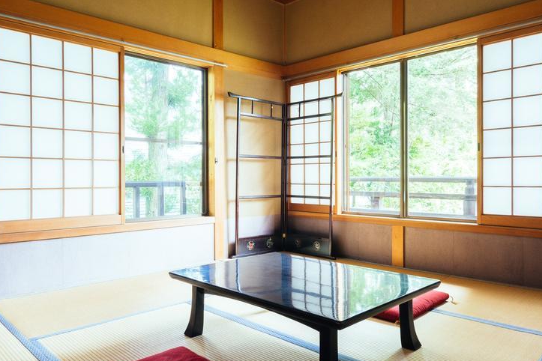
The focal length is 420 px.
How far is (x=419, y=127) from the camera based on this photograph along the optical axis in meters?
6.33

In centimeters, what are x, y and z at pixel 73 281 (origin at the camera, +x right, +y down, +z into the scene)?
(-175, 90, 377)

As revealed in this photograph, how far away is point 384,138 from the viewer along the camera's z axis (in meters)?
6.30

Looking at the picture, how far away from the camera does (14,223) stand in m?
3.49

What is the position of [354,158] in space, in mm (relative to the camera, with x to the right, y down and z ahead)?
(1224, -323, 6134)

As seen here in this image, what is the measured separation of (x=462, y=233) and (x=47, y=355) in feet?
11.5

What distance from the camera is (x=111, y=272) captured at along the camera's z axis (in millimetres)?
4020

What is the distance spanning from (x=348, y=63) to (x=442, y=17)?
113 cm

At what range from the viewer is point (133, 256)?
4179 millimetres

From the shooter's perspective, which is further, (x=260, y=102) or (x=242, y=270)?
(x=260, y=102)

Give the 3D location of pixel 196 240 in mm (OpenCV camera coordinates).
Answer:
(-826, 669, 4674)

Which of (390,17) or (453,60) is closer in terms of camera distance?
(390,17)

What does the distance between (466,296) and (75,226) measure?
3410 mm

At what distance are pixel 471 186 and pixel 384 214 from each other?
5.44 feet

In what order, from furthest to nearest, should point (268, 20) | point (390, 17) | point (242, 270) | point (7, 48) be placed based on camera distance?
point (268, 20)
point (390, 17)
point (7, 48)
point (242, 270)

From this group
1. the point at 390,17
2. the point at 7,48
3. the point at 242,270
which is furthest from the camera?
the point at 390,17

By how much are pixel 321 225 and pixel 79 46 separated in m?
3.27

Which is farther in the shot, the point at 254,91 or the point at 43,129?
the point at 254,91

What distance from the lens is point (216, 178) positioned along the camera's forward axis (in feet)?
15.9

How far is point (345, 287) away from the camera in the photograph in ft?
7.51

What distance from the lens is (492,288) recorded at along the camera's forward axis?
357 cm

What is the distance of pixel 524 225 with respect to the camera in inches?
143

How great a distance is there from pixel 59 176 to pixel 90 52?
119cm
